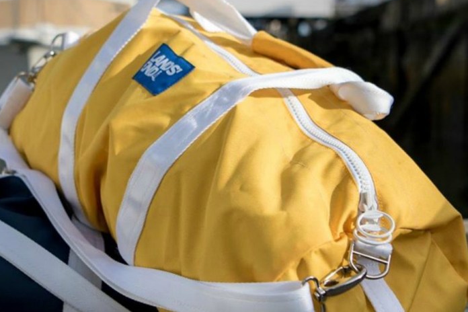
**Question:** how wide would u say the blue logo label is
**Answer:** 5.5cm

**Question:** please estimate depth for the blue logo label
**Answer:** 113.7cm

